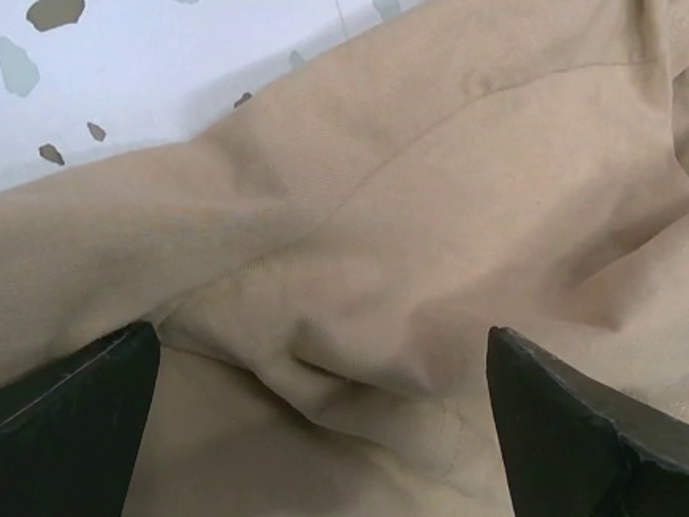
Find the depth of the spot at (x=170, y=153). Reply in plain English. Depth: 0.15 m.
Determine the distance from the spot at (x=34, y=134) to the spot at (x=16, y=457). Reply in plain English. Roughly 0.09 m.
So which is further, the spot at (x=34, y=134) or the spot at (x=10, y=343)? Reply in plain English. That would be the spot at (x=34, y=134).
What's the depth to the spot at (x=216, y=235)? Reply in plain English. Around 0.14 m.
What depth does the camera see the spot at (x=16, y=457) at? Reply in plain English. I'd say 0.09 m.
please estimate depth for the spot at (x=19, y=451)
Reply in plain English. 0.09 m.
